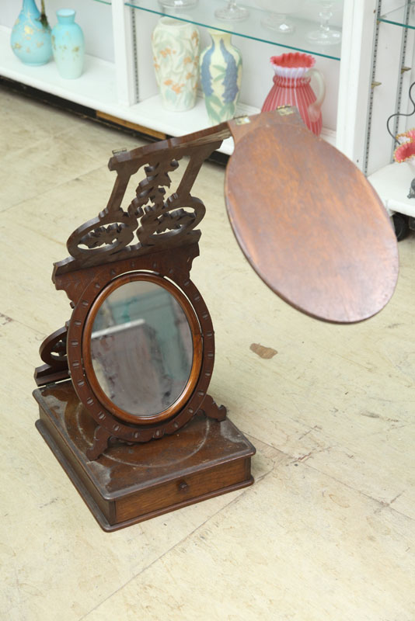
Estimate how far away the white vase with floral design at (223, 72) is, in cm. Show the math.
Endpoints: (216, 31), (216, 124)
True size ≈ 30.8 cm
Size in pixels = 124 − 31 = 93 px
Focal length ≈ 850 px
Depth = focal length × true size / size in pixels = 850 × 30.8 / 93 = 281.5 cm
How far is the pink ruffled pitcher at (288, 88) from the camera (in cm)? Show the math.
Endpoints: (310, 55), (310, 130)
True size ≈ 23.3 cm
Size in pixels = 130 − 55 = 75 px
Depth = focal length × true size / size in pixels = 850 × 23.3 / 75 = 264.1 cm
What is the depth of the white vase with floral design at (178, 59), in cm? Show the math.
Endpoints: (174, 19), (174, 111)
True size ≈ 31.6 cm
Size in pixels = 111 − 19 = 92 px
Depth = focal length × true size / size in pixels = 850 × 31.6 / 92 = 292.0 cm
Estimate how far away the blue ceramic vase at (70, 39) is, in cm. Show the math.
Endpoints: (65, 8), (70, 79)
True size ≈ 27.0 cm
Size in pixels = √((70 − 65)² + (79 − 8)²) = 71 px
Depth = focal length × true size / size in pixels = 850 × 27.0 / 71 = 323.2 cm
